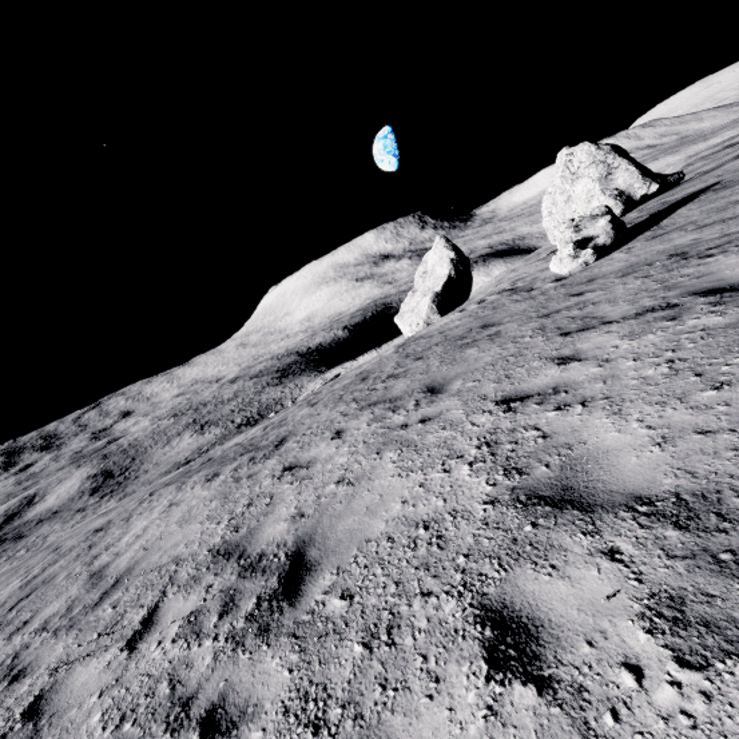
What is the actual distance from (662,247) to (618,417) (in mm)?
7748

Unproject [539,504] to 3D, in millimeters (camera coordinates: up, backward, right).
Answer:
(-1001, -3047, 1253)

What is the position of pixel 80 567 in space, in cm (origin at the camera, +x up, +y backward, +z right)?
(-403, -870, -582)

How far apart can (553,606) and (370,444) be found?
4235mm

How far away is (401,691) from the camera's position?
2190 mm

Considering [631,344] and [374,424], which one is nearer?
[631,344]

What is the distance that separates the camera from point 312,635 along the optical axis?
3002 mm

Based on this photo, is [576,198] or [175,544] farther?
[576,198]

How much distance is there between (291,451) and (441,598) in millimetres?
6123

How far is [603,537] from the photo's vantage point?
2451 millimetres

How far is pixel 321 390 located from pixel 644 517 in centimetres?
2305

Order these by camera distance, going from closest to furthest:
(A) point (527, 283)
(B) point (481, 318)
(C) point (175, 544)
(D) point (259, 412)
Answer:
(C) point (175, 544)
(B) point (481, 318)
(A) point (527, 283)
(D) point (259, 412)

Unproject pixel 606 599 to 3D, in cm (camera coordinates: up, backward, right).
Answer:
(-116, -204, 119)

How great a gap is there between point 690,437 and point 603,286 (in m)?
6.45

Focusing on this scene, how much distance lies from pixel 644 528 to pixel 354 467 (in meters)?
3.89

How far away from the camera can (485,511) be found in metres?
3.31

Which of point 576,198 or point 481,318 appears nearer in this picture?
point 481,318

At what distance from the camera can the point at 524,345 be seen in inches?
280

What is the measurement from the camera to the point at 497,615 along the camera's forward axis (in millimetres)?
2326

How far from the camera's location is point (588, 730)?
159 centimetres

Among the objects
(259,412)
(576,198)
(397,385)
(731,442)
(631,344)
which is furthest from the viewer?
(259,412)

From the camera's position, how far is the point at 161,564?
6.21m

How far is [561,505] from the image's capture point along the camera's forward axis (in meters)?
2.91
